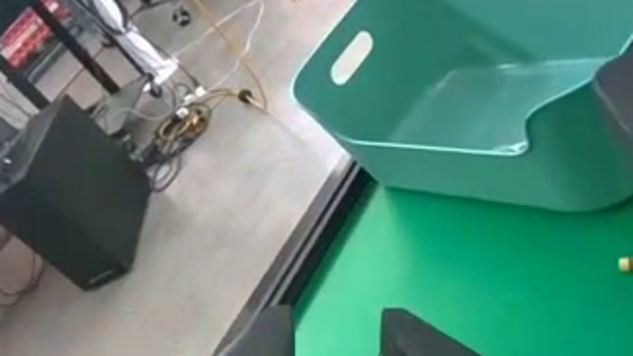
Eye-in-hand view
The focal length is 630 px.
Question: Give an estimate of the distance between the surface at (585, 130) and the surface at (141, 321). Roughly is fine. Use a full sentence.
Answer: Taking depth into account, the surface at (585, 130) and the surface at (141, 321) are 2.1 m apart.

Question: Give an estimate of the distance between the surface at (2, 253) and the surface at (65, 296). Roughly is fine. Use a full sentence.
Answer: Taking depth into account, the surface at (2, 253) and the surface at (65, 296) are 0.7 m apart.

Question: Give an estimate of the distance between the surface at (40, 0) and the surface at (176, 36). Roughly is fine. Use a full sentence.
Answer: Taking depth into account, the surface at (40, 0) and the surface at (176, 36) are 1.2 m apart.

